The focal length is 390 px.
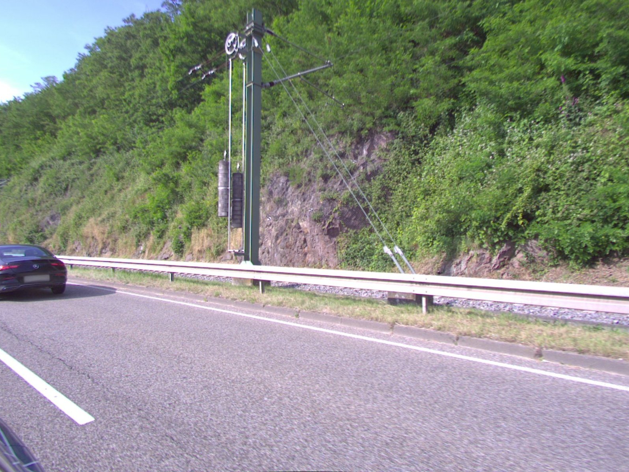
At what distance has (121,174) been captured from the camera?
40050 millimetres

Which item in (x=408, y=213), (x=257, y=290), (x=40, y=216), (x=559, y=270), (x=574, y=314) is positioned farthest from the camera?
(x=40, y=216)

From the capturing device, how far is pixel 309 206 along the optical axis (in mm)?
19429

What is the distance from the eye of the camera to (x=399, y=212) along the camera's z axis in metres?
17.7

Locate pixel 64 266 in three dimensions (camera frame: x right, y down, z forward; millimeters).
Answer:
(-5966, 714, 9281)

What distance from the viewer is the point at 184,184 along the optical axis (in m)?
26.0

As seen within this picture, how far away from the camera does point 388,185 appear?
732 inches

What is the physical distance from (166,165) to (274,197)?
16.8 m

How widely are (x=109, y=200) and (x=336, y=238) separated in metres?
27.8

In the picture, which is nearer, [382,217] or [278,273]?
[278,273]

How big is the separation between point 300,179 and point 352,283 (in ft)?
45.6

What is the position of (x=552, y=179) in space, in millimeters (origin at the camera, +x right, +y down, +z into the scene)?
(7496, -1721, 12448)

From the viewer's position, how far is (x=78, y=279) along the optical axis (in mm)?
9488

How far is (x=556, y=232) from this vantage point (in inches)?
456

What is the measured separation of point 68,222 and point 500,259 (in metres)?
41.7

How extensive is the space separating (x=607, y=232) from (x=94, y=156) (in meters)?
50.3

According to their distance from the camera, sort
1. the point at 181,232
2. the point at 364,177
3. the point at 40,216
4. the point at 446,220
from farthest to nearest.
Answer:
the point at 40,216
the point at 181,232
the point at 364,177
the point at 446,220

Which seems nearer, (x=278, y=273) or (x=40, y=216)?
(x=278, y=273)

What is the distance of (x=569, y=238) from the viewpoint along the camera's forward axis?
11.7 metres

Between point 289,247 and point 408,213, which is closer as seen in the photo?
point 408,213

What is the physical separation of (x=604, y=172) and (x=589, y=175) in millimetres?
371

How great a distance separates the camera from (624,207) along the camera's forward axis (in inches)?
433

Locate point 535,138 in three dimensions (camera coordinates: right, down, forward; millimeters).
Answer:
(7866, -3375, 14065)
